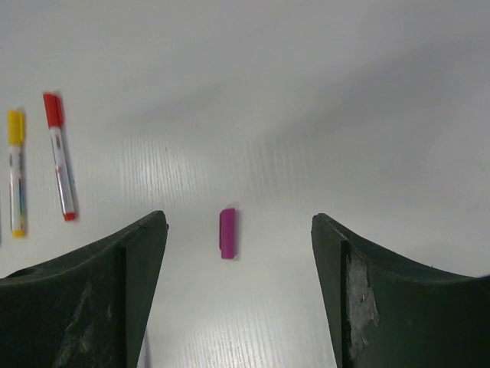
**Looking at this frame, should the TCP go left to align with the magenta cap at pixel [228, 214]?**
yes

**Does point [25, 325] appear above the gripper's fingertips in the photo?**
no

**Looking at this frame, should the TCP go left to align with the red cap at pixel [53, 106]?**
yes

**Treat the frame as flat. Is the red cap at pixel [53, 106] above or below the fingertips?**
above

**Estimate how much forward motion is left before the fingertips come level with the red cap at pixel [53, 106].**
about 18.1 centimeters

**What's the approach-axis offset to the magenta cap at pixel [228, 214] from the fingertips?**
about 5.8 centimeters

